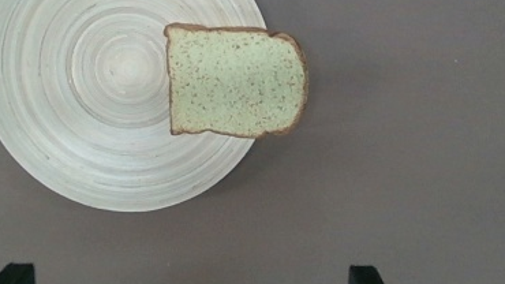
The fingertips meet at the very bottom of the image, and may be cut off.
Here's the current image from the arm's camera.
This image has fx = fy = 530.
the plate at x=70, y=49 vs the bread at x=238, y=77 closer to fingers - the bread
